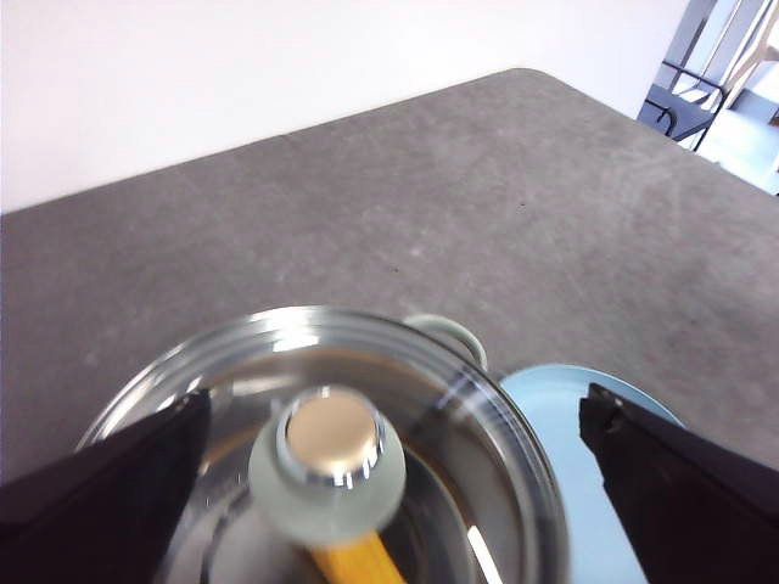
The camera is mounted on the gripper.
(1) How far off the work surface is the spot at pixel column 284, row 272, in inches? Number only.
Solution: 0.0
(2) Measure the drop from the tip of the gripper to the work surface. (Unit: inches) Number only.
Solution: 11.6
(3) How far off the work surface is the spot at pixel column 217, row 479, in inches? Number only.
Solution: 2.6
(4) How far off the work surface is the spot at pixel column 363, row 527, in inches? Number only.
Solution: 6.4
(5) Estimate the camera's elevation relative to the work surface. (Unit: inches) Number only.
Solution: 15.9
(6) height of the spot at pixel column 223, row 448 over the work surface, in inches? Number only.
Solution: 3.4
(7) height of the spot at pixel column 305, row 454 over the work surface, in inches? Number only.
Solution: 7.3
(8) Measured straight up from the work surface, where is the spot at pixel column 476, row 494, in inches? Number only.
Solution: 3.0
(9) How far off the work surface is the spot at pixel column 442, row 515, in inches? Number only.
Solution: 2.0
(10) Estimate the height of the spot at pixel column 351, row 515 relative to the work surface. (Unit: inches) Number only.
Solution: 6.5
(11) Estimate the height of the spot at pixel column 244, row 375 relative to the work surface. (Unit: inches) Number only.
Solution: 4.9
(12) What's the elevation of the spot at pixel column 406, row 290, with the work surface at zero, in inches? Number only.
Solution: 0.0
